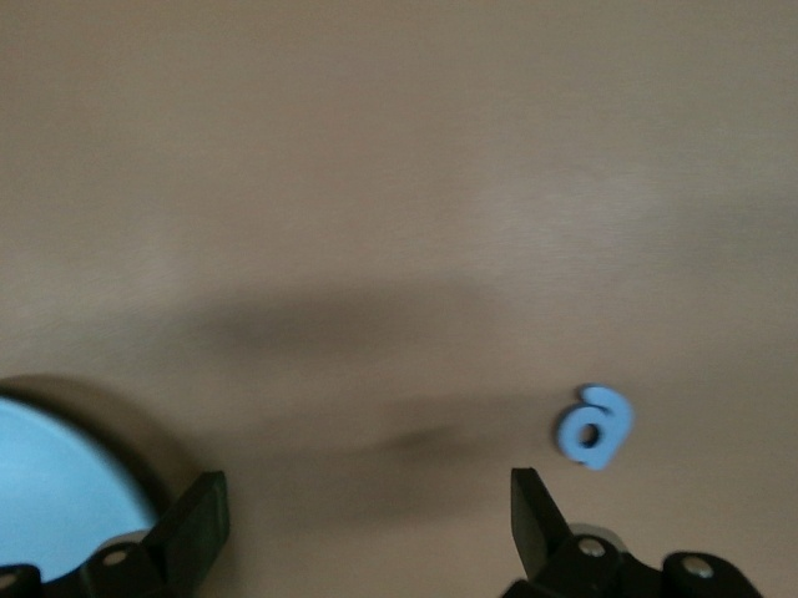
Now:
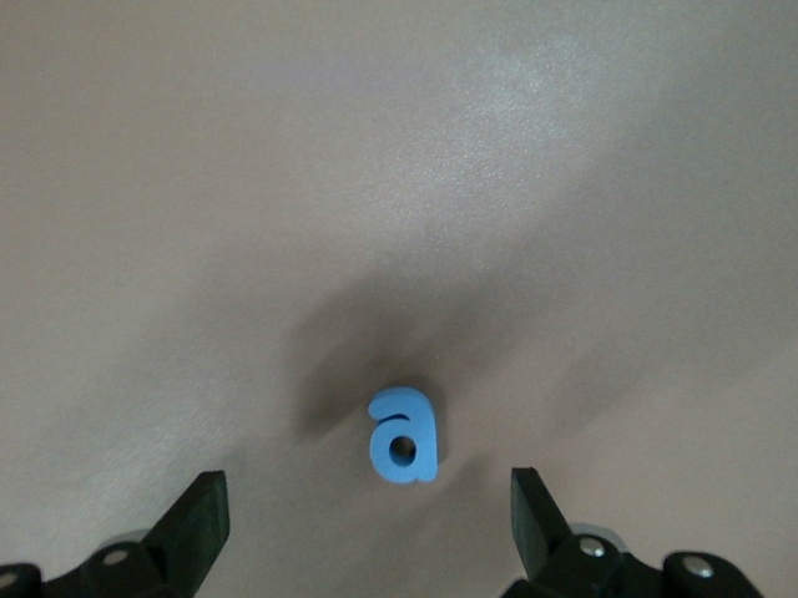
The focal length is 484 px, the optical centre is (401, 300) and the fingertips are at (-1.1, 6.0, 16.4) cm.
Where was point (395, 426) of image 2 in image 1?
[593, 414]
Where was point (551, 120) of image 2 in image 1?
out of view
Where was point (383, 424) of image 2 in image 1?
[585, 408]
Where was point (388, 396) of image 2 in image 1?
[605, 388]
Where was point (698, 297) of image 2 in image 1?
out of view
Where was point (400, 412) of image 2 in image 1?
[603, 405]
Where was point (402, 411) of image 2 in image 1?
[605, 404]
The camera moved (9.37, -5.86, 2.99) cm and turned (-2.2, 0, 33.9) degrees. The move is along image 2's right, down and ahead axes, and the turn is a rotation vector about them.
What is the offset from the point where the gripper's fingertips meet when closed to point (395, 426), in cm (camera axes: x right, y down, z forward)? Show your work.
Match in image 1: (593, 414)
Lens distortion: small
With the camera's turn undone = (593, 414) rotated by (2.2, 0, -33.9) degrees = (618, 270)
Shift in x = 618 - 395 = 223 px
Pixels from centre = 618 - 401 = 217 px
Depth = (focal length * move right - pixels from centre * move ahead) / shift = (484 * 9.37 - 217 * 2.99) / 223 = (4535.08 - 648.83) / 223 = 3886.25 / 223 = 17.4 cm
Right of the camera = (x - centre x) * depth / focal length = (395 - 401) * 17.4 / 484 = -0.2 cm
Down from the camera = (y - centre y) * depth / focal length = (426 - 300) * 17.4 / 484 = 4.5 cm
From the fingertips = (right, down, depth) - fingertips = (-0.2, 4.5, 17.4) - (-1.1, 6.0, 16.4) = (0.9, -1.5, 1.0) cm
Between the fingers? maybe
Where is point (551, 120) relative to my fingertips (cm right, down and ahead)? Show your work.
Match in image 1: out of view, so can't triangulate
Depth: about 16.3 cm
Right of the camera = (x - centre x) * depth / focal length = (551 - 401) * 16.3 / 484 = 5.1 cm
Down from the camera = (y - centre y) * depth / focal length = (120 - 300) * 16.3 / 484 = -6.1 cm
From the fingertips = (right, down, depth) - fingertips = (5.1, -6.1, 16.3) - (-1.1, 6.0, 16.4) = (6.2, -12.1, -0.1) cm
Between the fingers? no
